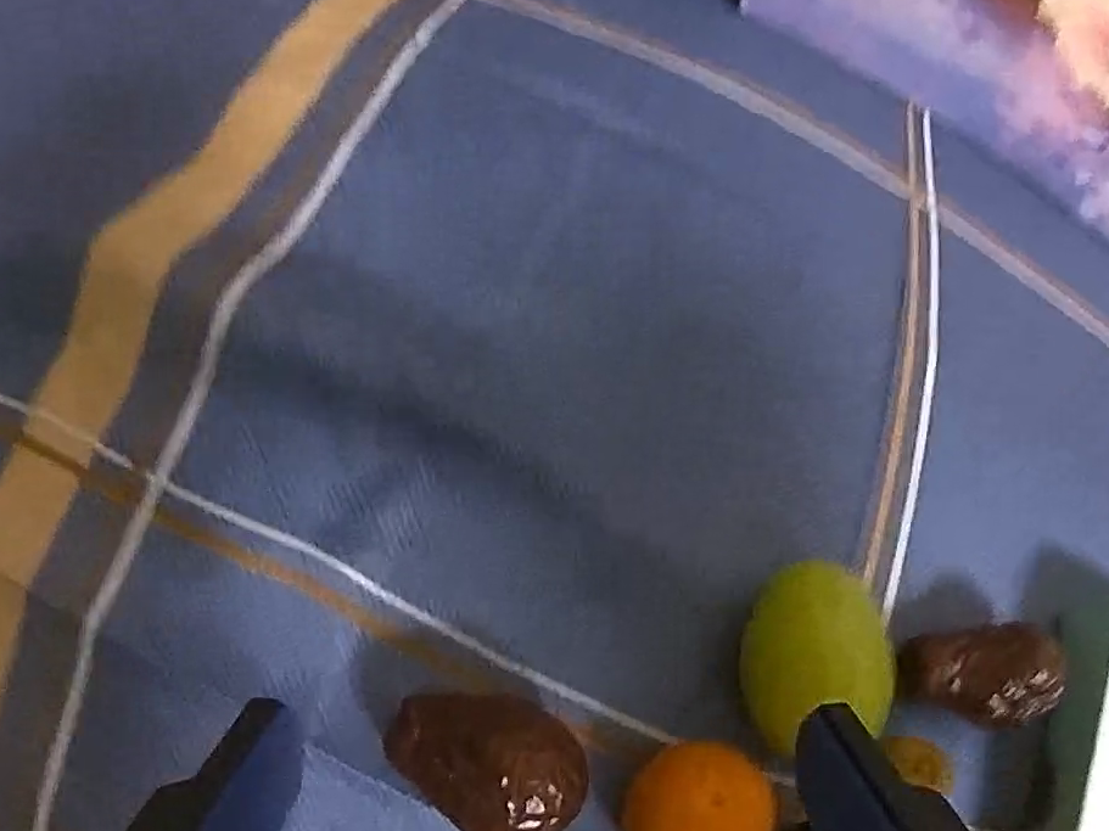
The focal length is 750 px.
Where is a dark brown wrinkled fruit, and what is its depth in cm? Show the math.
Location: (494, 763)
Endpoints: (419, 695), (566, 825)
Apparent size = √((566 − 419)² + (825 − 695)²) = 196 px
True size ≈ 4.1 cm
Distance from the camera = focal length × true size ÷ apparent size = 750 × 4.1 ÷ 196 = 15.7 cm
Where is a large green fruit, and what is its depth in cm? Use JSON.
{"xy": [812, 643], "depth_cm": 16.1}
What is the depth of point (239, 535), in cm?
16.8
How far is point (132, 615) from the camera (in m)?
0.157
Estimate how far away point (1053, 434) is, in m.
0.233
